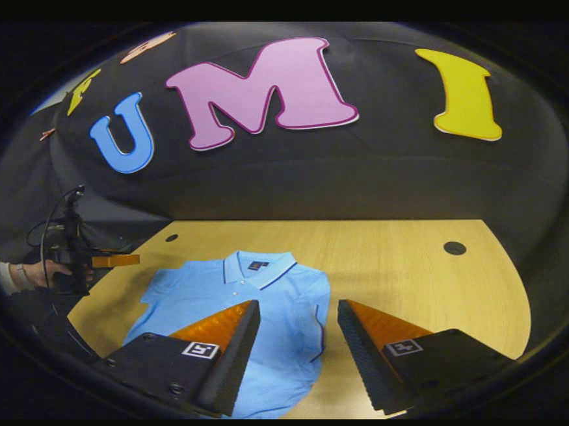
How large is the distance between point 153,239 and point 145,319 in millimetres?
482

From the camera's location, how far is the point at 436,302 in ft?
0.766

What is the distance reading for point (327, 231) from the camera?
1.731ft

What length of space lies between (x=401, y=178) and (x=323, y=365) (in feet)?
1.519

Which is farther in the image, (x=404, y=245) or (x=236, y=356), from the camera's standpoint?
(x=404, y=245)

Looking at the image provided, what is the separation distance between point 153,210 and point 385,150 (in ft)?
2.652

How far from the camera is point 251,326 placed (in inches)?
4.37

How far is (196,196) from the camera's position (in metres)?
0.598

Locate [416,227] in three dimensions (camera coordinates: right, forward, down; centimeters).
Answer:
(36.3, 45.0, 3.6)

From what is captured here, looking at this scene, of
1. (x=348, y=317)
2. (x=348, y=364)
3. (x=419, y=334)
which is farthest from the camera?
(x=348, y=364)

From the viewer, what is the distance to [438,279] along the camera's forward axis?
0.277 metres

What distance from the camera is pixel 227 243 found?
0.573m

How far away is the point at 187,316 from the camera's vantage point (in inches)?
12.35

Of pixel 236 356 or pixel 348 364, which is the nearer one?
pixel 236 356

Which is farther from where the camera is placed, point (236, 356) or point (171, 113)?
point (171, 113)

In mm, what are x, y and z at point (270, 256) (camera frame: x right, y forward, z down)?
(-35, 467, 120)

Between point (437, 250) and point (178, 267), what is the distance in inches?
27.08

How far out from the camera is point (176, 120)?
38.2cm

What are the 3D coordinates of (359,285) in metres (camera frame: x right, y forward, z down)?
(0.144, 0.334, 0.155)

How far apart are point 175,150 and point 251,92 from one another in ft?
0.945

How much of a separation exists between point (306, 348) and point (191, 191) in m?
0.578

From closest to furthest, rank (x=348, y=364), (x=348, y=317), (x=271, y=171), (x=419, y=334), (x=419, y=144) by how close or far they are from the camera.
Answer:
1. (x=419, y=334)
2. (x=348, y=317)
3. (x=348, y=364)
4. (x=419, y=144)
5. (x=271, y=171)

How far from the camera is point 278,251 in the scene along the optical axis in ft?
1.617
